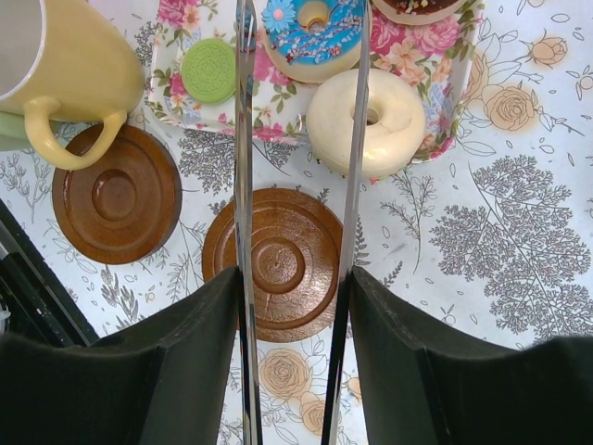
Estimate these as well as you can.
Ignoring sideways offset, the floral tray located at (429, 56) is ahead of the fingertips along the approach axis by 153mm.
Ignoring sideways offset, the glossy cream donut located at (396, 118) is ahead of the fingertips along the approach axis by 95mm.
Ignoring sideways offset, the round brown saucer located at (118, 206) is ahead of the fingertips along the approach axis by 112mm.
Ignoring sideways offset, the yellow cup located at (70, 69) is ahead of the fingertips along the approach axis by 113mm.
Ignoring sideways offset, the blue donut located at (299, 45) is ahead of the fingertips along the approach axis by 142mm.
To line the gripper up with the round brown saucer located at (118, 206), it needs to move 139mm left.
